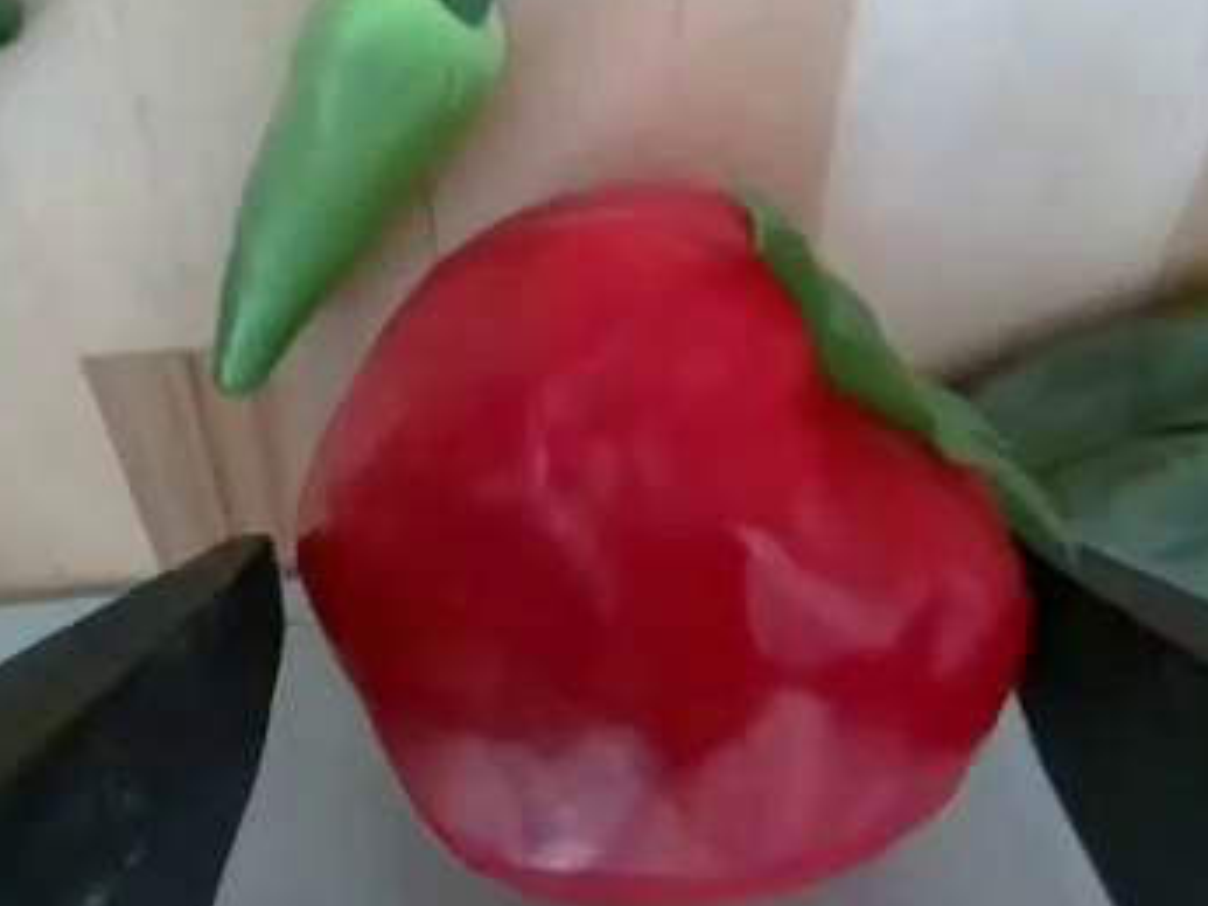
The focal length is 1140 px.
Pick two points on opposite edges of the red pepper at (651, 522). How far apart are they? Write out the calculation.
True size ≈ 6.1 cm
Endpoints: (498, 223), (834, 877)
Apparent size = sqrt((834 - 498)^2 + (877 - 223)^2) = 735 px
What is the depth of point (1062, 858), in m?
0.12
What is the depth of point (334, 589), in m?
0.10
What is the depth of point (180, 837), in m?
0.08
